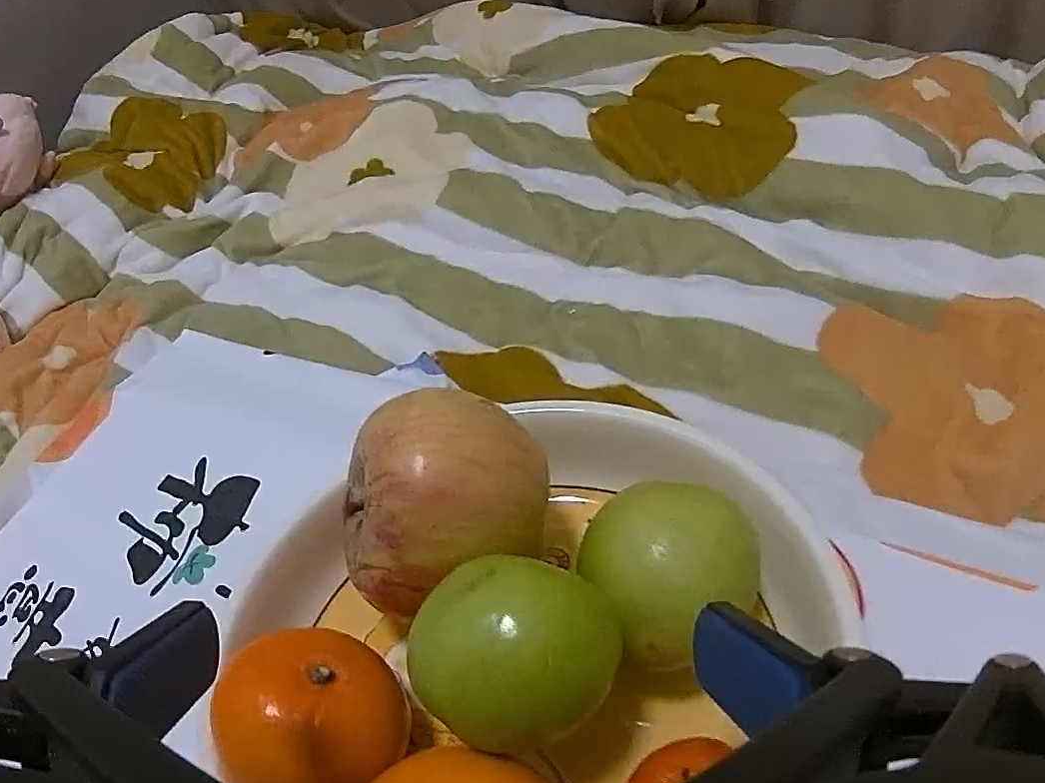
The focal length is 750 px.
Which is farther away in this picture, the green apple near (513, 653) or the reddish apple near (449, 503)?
the reddish apple
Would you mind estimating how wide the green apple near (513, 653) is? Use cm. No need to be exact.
5 cm
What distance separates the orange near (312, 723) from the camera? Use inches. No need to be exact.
7 in
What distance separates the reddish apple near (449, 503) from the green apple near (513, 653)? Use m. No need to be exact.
0.05 m
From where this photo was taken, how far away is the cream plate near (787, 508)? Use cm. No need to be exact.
22 cm
